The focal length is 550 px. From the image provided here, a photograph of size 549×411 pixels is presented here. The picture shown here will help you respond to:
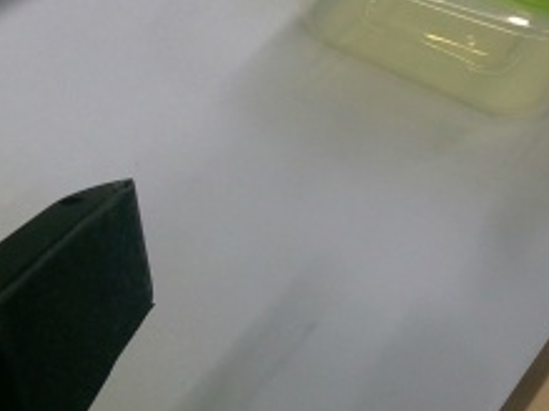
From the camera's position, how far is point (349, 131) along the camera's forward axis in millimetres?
160

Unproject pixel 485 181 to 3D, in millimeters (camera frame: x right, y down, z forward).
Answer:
(58, -7, 145)

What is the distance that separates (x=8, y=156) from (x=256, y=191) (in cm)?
7.6

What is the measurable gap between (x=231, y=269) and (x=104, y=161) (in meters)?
0.054

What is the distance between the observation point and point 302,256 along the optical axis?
141mm

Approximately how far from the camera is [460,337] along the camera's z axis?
4.86 inches

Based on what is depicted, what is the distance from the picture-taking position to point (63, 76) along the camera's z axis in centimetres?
18.7

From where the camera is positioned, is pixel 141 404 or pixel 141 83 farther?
pixel 141 83

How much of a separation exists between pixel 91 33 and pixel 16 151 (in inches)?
2.00

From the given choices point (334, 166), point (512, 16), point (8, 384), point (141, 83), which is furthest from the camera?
point (141, 83)

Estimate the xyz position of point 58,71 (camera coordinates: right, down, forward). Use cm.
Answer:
(-6.9, -4.3, 18.8)

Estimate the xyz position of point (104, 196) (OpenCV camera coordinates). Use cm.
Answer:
(-2.7, -0.1, 9.1)

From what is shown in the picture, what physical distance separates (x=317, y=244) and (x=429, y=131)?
0.049 metres

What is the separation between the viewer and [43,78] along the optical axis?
0.615ft

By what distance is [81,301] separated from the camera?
0.267ft

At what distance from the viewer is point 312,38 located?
0.183 metres

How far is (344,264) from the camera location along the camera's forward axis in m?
0.138

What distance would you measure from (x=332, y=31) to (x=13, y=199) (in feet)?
0.360

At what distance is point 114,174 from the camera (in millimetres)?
163

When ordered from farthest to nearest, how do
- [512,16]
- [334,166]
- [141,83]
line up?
[141,83]
[334,166]
[512,16]

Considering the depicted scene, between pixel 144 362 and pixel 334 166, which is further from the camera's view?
pixel 334 166

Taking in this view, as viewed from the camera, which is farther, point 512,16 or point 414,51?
point 414,51

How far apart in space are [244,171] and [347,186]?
0.097ft
